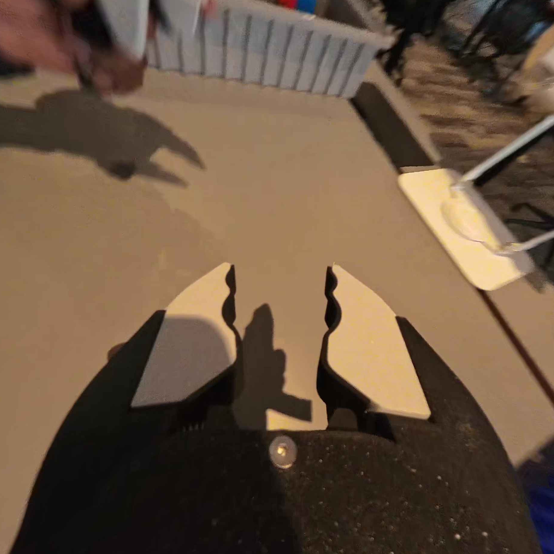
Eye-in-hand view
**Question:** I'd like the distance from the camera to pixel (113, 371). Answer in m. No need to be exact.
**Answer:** It's roughly 0.07 m from the lens.

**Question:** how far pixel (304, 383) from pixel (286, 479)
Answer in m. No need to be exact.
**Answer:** The distance is about 0.19 m.

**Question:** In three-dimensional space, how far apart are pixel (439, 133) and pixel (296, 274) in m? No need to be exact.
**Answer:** The distance is about 2.81 m.

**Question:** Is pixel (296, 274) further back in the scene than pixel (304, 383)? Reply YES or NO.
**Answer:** YES

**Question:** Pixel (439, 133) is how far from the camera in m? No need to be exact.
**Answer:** Its depth is about 2.26 m.

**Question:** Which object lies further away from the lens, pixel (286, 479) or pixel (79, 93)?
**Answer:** I'd go with pixel (79, 93).

